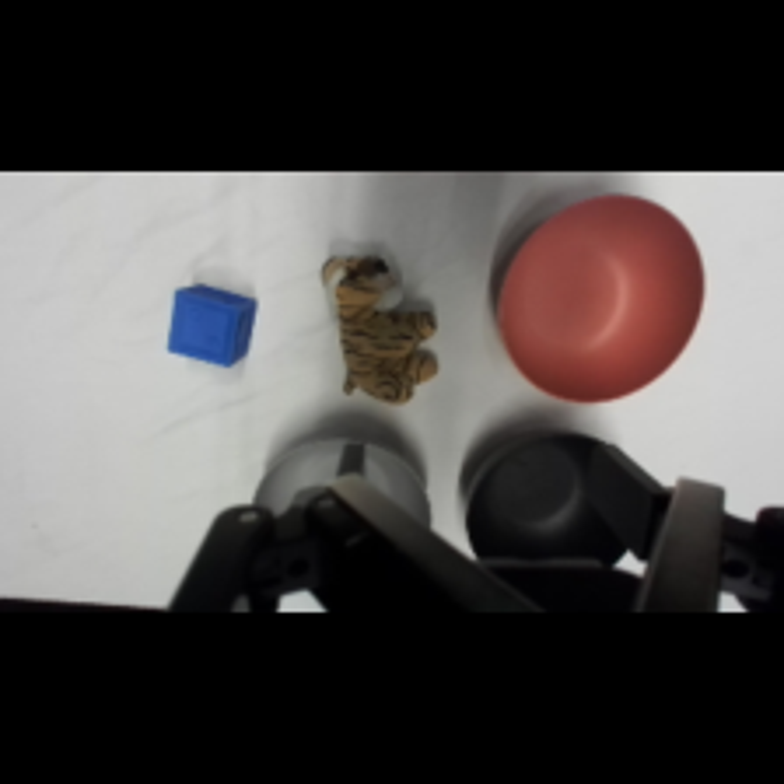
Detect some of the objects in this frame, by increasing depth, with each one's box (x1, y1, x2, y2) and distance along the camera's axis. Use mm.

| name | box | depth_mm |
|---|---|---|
| tiger plush toy | [322, 259, 438, 406] | 361 |
| blue cube | [168, 287, 256, 368] | 372 |
| red bowl | [500, 196, 704, 402] | 414 |

